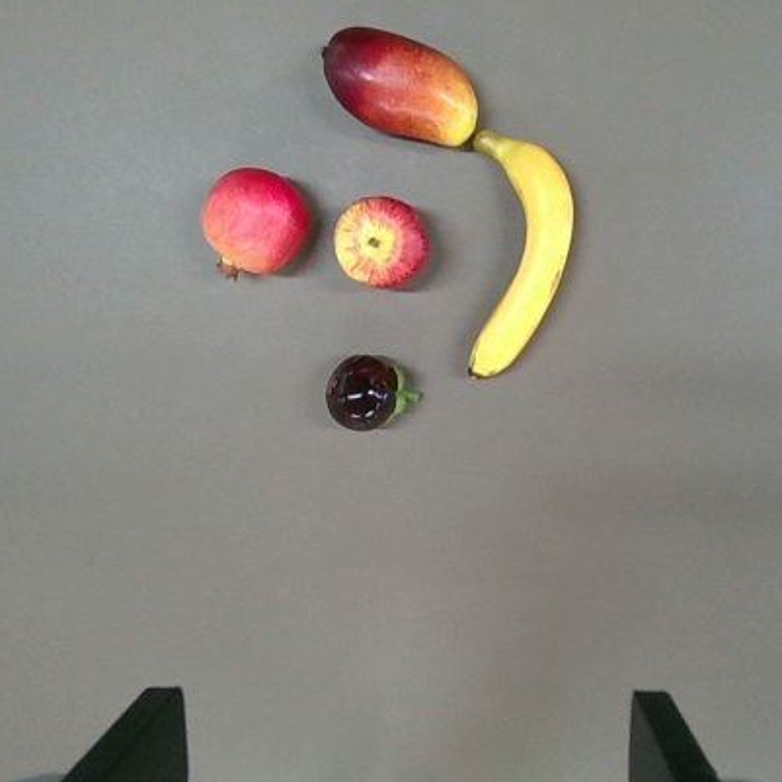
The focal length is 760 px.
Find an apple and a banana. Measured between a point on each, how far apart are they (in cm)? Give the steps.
Apple: at (381, 238), depth ≈ 56.0 cm
Banana: at (531, 252), depth ≈ 58.1 cm
Gap across the image ≈ 11.3 cm
Depth gap = 58.1 - 56.0 = 2.1 cm
Total distance = sqrt(gap across the image^2 + depth gap^2) = sqrt(11.3^2 + 2.1^2) = 11.5 cm
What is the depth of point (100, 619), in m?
0.718
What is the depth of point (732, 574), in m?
0.667
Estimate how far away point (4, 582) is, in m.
0.715
